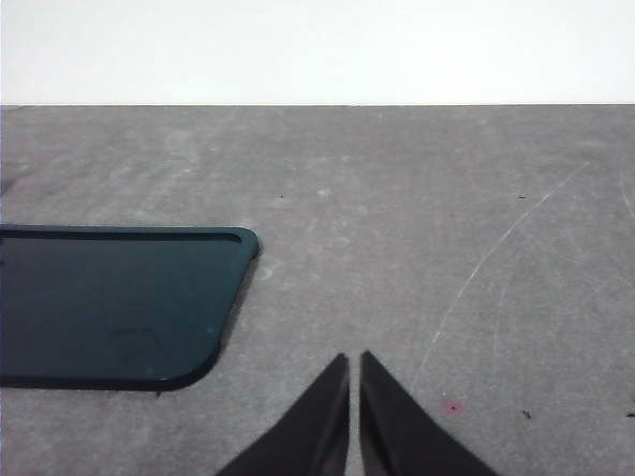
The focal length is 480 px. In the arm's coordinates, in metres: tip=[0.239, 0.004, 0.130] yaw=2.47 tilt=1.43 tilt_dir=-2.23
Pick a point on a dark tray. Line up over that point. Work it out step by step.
Dark tray: pixel (108, 308)
Where the gripper would land: below the image
Gap right in the image ≈ -0.166 m
Gap up in the image ≈ 0.166 m
Image right, in the arm's axes = (cos(yaw), sin(yaw)) = (cos(2.47), sin(2.47)) = (-0.783, 0.622)
Image up, in the arm's axes = (-sin(yaw), cos(yaw)) = (-0.622, -0.783)
Move = gap right × image right + gap up × image up = -0.166 × (-0.783, 0.622) + 0.166 × (-0.622, -0.783) = (0.027, -0.233) m
New position = tip + move = (0.239, 0.004) + (0.027, -0.233) = (0.266, -0.229) m
Distance to move = √(0.027² + (-0.233)²) = 0.235 m
Lined up already (within 0.02 m)? 0.235 ≥ 0.02, so no
